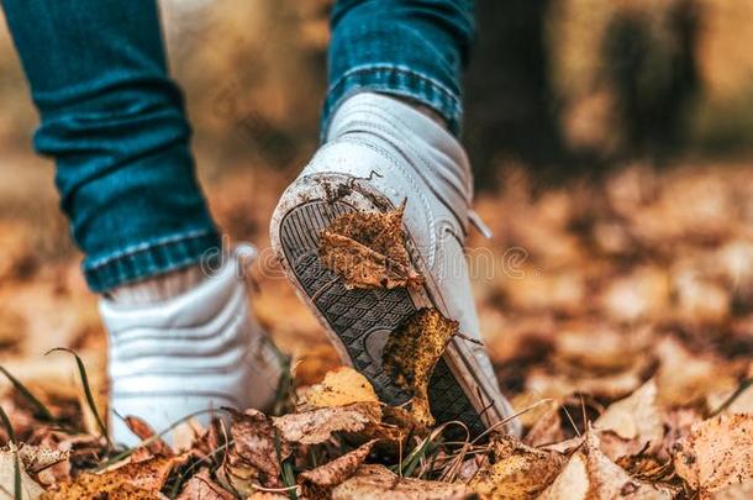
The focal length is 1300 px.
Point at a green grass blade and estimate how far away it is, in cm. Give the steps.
Pixel: (87, 393)
Edges: (64, 347), (111, 447)
Size in the image = √((111 − 64)² + (447 − 347)²) = 110 px
Real size ≈ 8.3 cm
Depth = focal length × real size / size in the image = 1300 × 8.3 / 110 = 98.1 cm
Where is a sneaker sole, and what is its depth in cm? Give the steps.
Pixel: (368, 305)
Edges: (287, 191), (472, 433)
Size in the image = √((472 − 287)² + (433 − 191)²) = 305 px
Real size ≈ 21.4 cm
Depth = focal length × real size / size in the image = 1300 × 21.4 / 305 = 91.2 cm
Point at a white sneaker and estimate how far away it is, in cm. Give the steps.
Pixel: (435, 236)
Edges: (346, 103), (474, 433)
Size in the image = √((474 − 346)² + (433 − 103)²) = 354 px
Real size ≈ 25.5 cm
Depth = focal length × real size / size in the image = 1300 × 25.5 / 354 = 93.6 cm
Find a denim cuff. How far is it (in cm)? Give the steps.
Pixel: (396, 88)
Edges: (330, 87), (461, 98)
Size in the image = √((461 − 330)² + (98 − 87)²) = 131 px
Real size ≈ 10.0 cm
Depth = focal length × real size / size in the image = 1300 × 10.0 / 131 = 99.2 cm
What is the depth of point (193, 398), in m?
1.045
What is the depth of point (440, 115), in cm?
100.6
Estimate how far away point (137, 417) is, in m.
1.022
